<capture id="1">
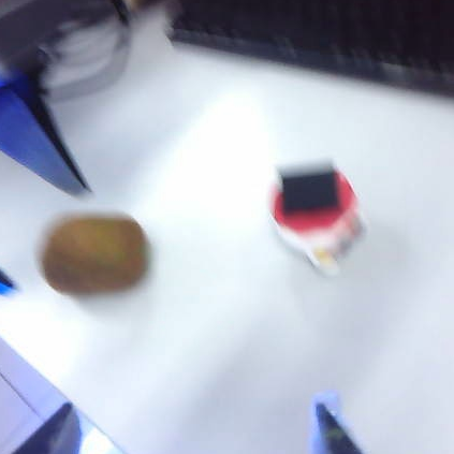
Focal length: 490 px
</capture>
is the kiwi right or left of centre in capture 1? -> left
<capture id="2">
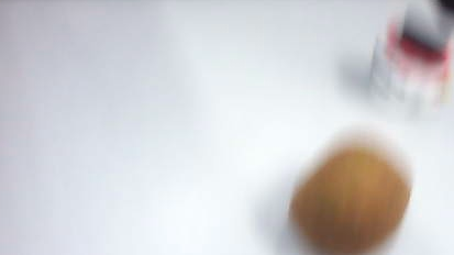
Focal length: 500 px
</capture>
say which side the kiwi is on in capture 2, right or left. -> right
